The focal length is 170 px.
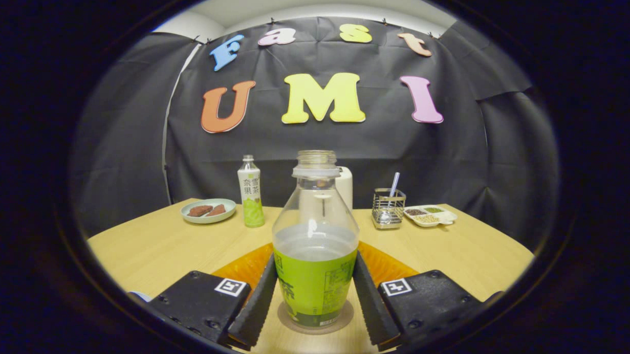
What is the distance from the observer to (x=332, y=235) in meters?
0.099

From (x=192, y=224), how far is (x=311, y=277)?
18.86 inches

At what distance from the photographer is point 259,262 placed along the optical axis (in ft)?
0.340

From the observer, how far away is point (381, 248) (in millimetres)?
298

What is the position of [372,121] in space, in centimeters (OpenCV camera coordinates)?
(23.4, -26.2, 61.3)

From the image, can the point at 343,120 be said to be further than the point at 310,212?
Yes

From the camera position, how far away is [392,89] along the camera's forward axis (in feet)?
1.919

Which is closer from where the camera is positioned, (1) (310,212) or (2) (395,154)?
(1) (310,212)

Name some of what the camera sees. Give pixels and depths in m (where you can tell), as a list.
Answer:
- round brown coaster [343, 318]
- open-necked clear bottle [315, 276]
- white container [346, 187]
- straw [394, 184]: 0.450 m
- snack tray [429, 216]: 0.396 m
- orange mat [241, 266]: 0.092 m

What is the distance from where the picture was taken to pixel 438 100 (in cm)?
53.5

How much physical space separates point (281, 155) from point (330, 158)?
1.857ft

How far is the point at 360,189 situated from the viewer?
2.089ft

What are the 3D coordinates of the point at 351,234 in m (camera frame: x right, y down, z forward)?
(0.025, 0.045, 0.105)

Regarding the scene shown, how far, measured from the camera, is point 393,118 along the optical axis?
59.5 cm

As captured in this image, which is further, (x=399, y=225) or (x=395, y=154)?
(x=395, y=154)

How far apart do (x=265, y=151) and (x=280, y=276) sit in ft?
2.035

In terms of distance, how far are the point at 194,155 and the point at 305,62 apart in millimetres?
782

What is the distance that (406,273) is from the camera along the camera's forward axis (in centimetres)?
7.7
